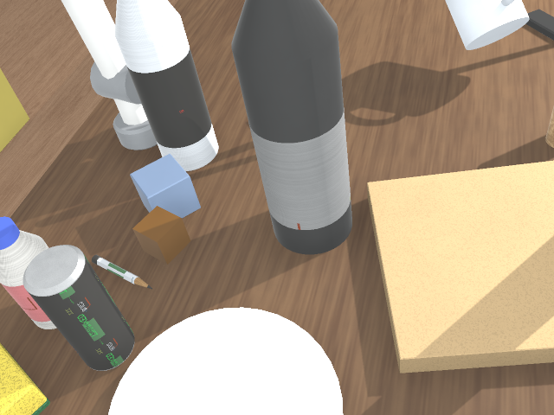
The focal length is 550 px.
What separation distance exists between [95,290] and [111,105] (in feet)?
1.52

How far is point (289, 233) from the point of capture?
1.879ft

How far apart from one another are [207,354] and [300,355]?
0.296 ft

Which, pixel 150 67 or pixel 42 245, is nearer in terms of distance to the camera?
pixel 42 245

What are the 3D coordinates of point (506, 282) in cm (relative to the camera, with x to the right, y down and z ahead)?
(20.5, 6.7, 50.2)

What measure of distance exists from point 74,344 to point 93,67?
0.38m

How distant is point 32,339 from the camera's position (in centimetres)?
56.5

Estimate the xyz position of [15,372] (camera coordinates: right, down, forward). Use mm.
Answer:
(-240, 151, 496)

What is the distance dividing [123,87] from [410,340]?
45.5 centimetres

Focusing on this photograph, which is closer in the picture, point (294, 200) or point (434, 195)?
point (294, 200)

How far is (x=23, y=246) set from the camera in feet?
1.67

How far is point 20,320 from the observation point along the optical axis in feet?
1.92

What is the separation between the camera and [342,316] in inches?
20.94

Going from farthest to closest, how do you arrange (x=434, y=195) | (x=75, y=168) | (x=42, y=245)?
(x=75, y=168) > (x=434, y=195) > (x=42, y=245)

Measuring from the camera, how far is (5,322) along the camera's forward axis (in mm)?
585

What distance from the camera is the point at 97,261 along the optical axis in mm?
616

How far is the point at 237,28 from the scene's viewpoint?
17.39 inches
